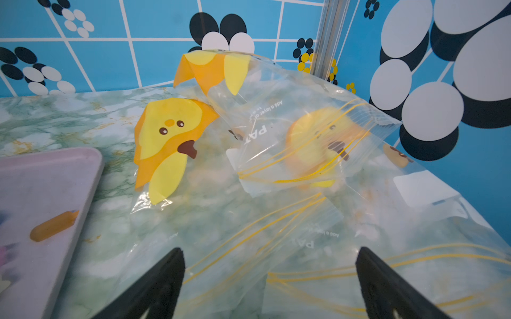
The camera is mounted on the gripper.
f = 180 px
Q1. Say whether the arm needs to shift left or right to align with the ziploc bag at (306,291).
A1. right

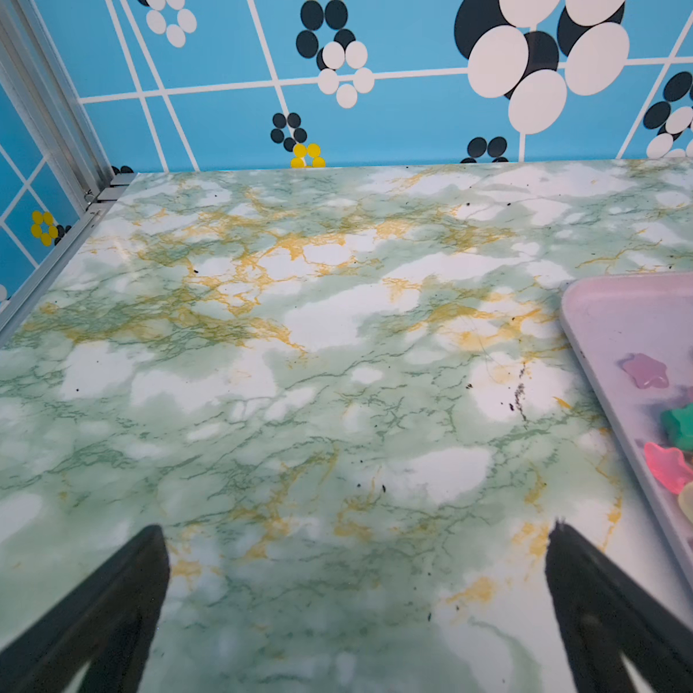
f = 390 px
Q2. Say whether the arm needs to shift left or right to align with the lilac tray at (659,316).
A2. right

